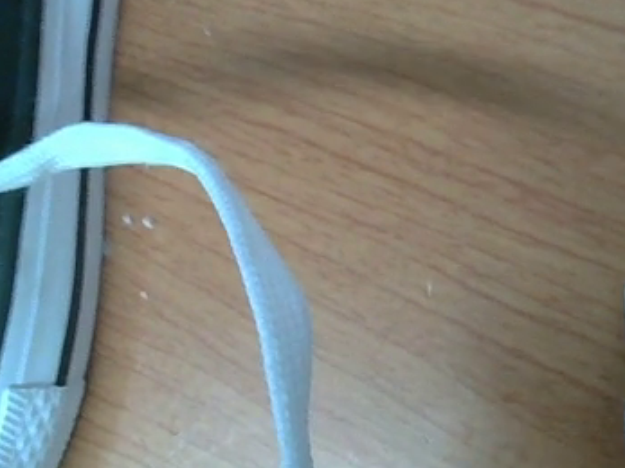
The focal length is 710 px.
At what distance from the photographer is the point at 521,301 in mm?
125

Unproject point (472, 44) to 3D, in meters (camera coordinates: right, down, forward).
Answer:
(0.029, -0.035, 0.132)

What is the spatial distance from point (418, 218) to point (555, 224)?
0.082ft

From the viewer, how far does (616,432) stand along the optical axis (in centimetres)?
11.7

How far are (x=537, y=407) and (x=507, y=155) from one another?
1.77 inches

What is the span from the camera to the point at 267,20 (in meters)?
0.15

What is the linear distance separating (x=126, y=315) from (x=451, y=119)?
0.285 ft

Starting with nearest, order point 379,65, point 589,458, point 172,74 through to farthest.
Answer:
point 589,458 → point 379,65 → point 172,74

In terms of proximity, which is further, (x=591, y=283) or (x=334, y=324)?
(x=334, y=324)

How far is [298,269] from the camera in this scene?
145 mm

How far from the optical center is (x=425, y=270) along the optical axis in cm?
13.3

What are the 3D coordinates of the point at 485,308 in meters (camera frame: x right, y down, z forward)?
(0.031, 0.014, 0.128)

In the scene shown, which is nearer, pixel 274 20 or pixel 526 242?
pixel 526 242

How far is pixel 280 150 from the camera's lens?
0.490ft

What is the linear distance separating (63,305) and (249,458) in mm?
54

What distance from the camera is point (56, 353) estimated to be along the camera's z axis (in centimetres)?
15.7

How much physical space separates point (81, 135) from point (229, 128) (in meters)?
0.03

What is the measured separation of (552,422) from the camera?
0.12 meters

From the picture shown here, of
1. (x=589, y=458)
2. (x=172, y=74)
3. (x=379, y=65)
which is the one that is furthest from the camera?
(x=172, y=74)

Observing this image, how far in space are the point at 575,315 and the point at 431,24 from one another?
0.197ft

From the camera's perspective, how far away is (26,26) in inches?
5.77

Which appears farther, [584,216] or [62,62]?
[62,62]

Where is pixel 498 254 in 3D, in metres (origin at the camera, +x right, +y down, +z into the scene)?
(0.033, 0.004, 0.128)
